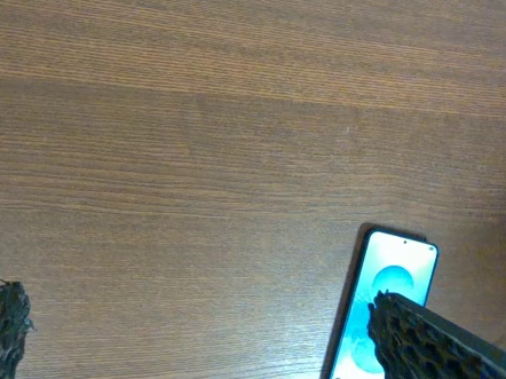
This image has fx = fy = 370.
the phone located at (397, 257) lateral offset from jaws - Right 18 cm.
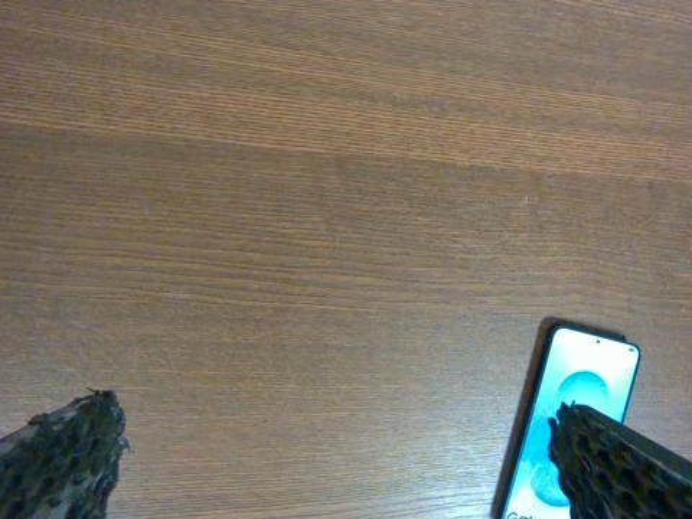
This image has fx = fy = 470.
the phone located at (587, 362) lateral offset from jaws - Right 18 cm.
